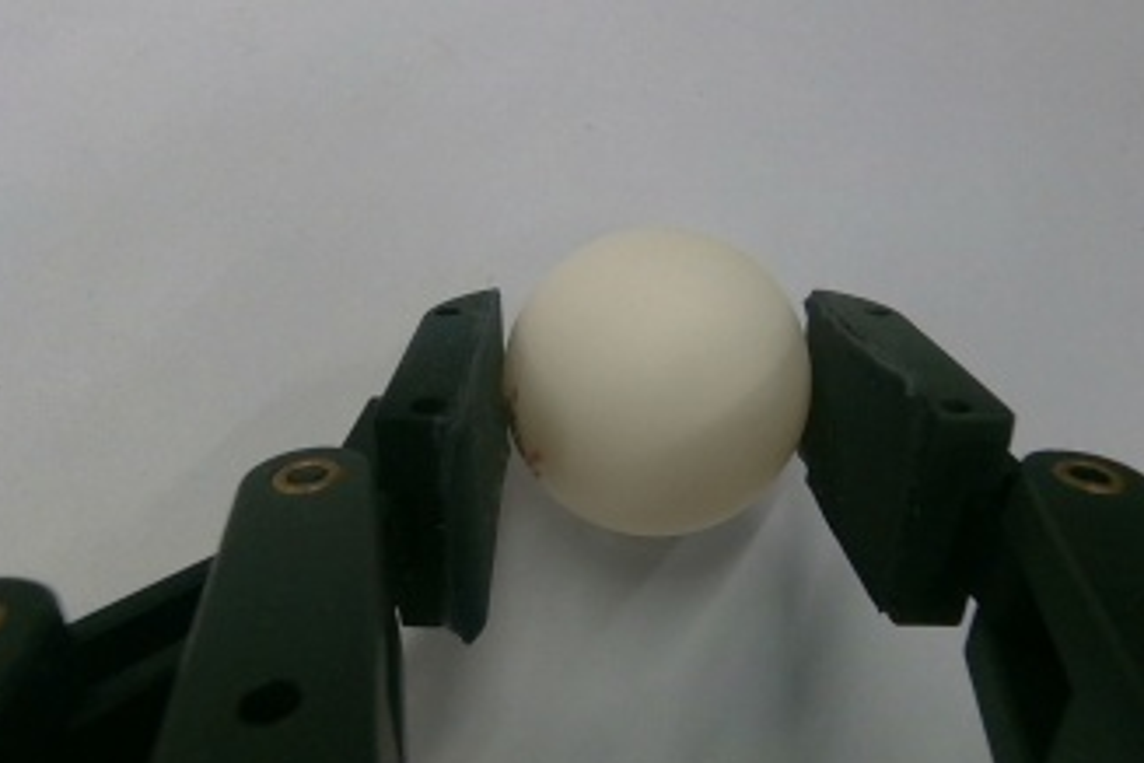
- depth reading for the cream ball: 8 centimetres
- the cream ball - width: 3 centimetres
